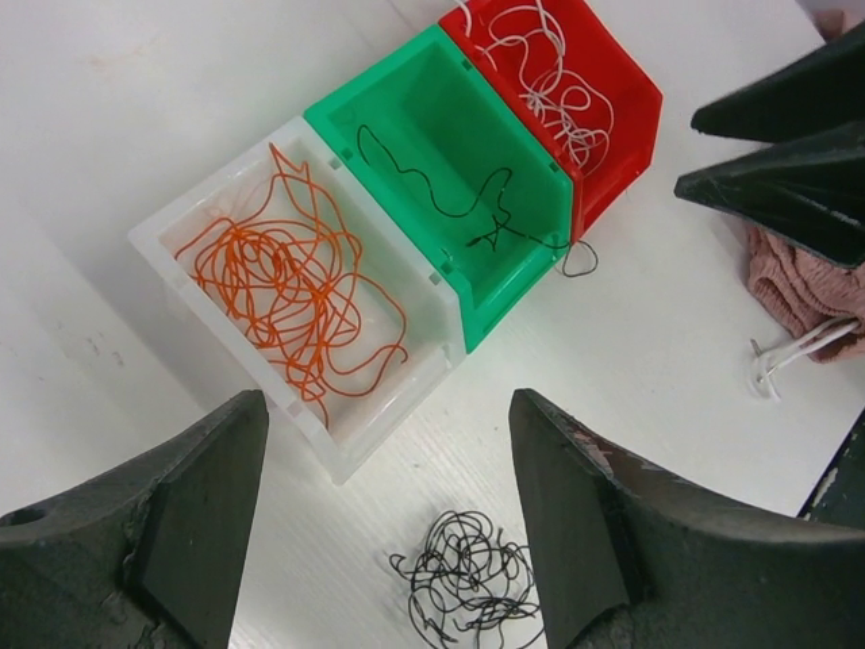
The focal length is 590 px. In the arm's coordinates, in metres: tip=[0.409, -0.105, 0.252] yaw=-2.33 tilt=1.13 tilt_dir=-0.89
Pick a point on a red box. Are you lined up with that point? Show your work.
Red box: at (598, 60)
Where the gripper would land if lowered straight down: (298, 433)
Offset right in the image: about 0.222 m
Offset up in the image: about 0.286 m
Image right, in the arm's axes = (cos(yaw), sin(yaw)) = (cos(-2.33), sin(-2.33)) = (-0.688, -0.725)
Image up, in the arm's axes = (-sin(yaw), cos(yaw)) = (0.725, -0.688)
Move = offset right * image right + offset up * image up = 0.222 * (-0.688, -0.725) + 0.286 * (0.725, -0.688) = (0.055, -0.358) m
Target = tip + move = (0.409, -0.105) + (0.055, -0.358) = (0.464, -0.463) m
Length of the move = sqrt(0.055^2 + (-0.358)^2) = 0.362 m
Lined up (within 0.02 m)? 0.362 >= 0.02, so no
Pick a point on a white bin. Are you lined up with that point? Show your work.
White bin: at (366, 415)
Where the gripper would land if lowered straight down: (298, 433)
Offset right in the image: about 0.048 m
Offset up in the image: about 0.014 m
Image right, in the arm's axes = (cos(yaw), sin(yaw)) = (cos(-2.33), sin(-2.33)) = (-0.688, -0.725)
Image up, in the arm's axes = (-sin(yaw), cos(yaw)) = (0.725, -0.688)
Move = offset right * image right + offset up * image up = 0.048 * (-0.688, -0.725) + 0.014 * (0.725, -0.688) = (-0.023, -0.044) m
Target = tip + move = (0.409, -0.105) + (-0.023, -0.044) = (0.386, -0.149) m
Length of the move = sqrt((-0.023)^2 + (-0.044)^2) = 0.050 m
Lined up (within 0.02 m)? 0.050 >= 0.02, so no
